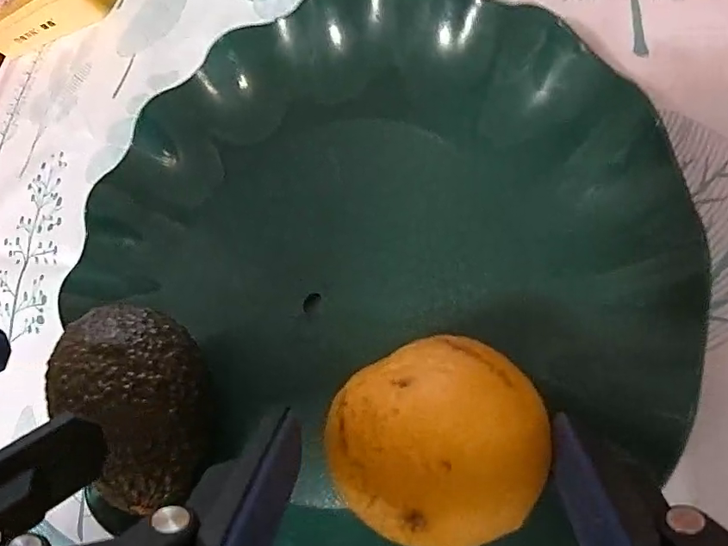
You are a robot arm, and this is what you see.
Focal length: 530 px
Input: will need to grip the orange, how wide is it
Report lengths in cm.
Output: I'd say 5 cm.
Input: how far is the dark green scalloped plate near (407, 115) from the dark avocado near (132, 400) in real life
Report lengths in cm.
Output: That's roughly 13 cm.
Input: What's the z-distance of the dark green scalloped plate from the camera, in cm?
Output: Maybe 18 cm.
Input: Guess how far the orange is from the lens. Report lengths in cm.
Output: Depth: 11 cm.
